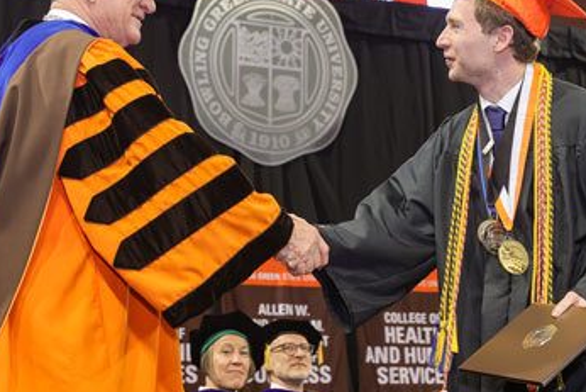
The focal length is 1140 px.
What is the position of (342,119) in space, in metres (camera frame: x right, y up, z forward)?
(0.34, 0.52, 7.82)

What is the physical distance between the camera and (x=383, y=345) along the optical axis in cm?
743

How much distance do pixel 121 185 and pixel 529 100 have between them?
1079 mm

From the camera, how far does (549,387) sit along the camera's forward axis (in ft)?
8.65

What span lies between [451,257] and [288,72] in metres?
4.93

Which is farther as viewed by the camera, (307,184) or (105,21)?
(307,184)

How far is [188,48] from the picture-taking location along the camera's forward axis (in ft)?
24.0

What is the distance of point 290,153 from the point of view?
298 inches

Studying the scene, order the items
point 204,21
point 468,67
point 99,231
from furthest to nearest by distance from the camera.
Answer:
point 204,21, point 468,67, point 99,231

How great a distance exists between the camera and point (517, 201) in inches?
109

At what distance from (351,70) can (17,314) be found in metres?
5.68

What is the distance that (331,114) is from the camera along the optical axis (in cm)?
780

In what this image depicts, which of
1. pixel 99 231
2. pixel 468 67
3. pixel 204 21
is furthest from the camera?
pixel 204 21

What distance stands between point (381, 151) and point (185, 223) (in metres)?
5.57

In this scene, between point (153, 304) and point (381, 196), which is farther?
point (381, 196)

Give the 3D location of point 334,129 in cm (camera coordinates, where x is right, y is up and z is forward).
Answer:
(28, 45, 778)

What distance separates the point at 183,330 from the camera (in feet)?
22.2

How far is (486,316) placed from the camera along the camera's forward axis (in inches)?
108

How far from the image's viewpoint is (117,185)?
2.50m

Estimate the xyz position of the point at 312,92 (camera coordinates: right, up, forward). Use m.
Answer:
(0.13, 0.71, 7.75)

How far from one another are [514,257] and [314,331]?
3.84 metres

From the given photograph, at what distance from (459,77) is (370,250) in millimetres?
520

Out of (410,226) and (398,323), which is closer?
(410,226)
